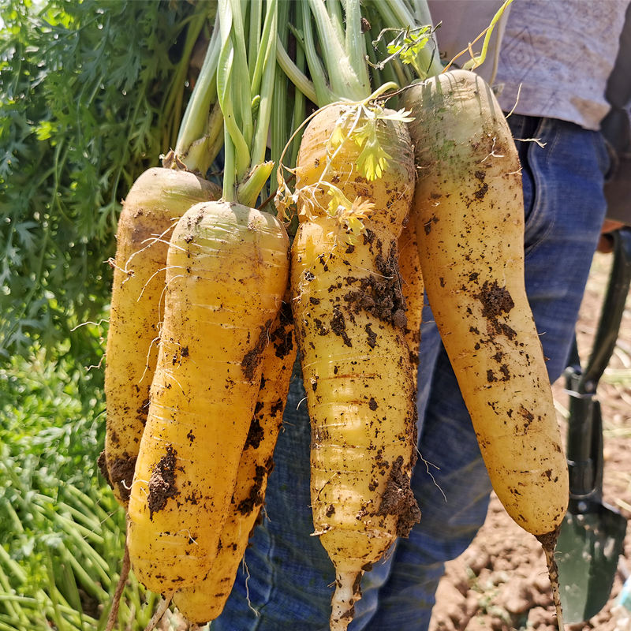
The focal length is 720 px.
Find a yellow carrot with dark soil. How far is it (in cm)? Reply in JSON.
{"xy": [354, 353], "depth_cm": 33.5}
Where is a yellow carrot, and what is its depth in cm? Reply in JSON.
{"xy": [203, 388], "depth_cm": 34.7}
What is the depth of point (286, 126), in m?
0.394
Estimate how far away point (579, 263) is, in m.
0.460
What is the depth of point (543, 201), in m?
0.432
